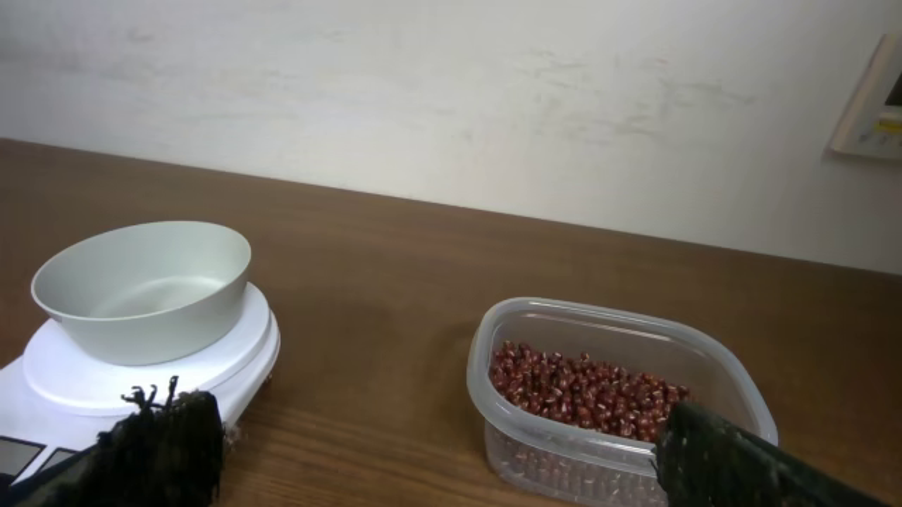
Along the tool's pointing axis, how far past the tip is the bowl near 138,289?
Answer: 21.5 cm.
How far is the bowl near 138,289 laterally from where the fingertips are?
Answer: Left 22.5 cm.
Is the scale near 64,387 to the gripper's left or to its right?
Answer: Left.
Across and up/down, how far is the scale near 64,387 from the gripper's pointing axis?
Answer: Left 22.3 cm, then down 10.9 cm.
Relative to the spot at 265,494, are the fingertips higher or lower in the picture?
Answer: Higher.
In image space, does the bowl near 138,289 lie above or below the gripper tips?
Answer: Above.
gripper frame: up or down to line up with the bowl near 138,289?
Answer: Down.
